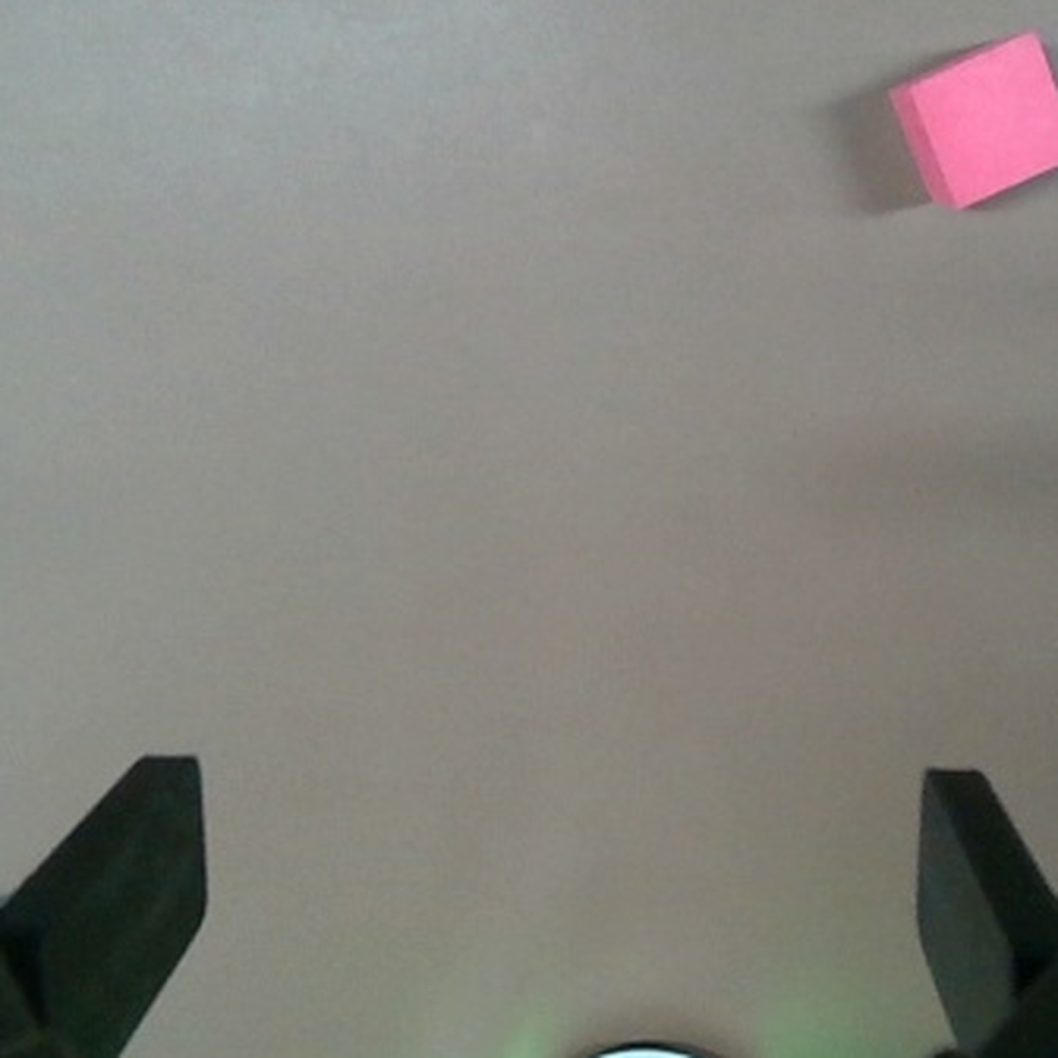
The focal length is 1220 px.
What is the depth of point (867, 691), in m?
0.659
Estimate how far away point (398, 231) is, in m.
0.622
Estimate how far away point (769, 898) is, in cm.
68.8
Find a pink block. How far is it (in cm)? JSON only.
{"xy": [984, 118], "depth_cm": 53.7}
